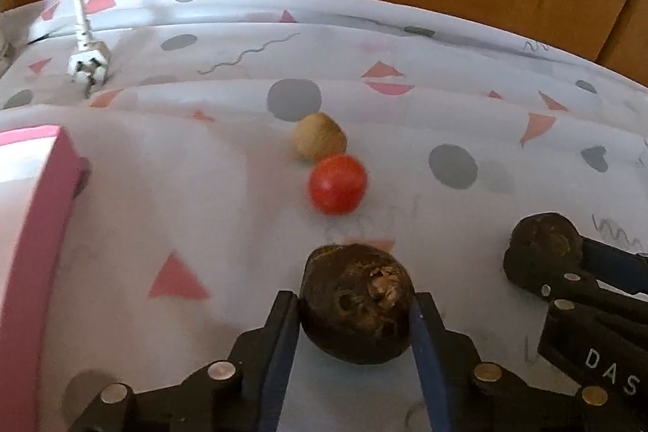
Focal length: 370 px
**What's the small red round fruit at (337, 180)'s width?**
Approximately 2.6 cm.

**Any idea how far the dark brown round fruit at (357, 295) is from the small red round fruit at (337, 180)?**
Somewhere around 5.8 cm.

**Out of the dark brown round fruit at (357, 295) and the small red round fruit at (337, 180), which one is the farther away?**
The small red round fruit lies farther out.

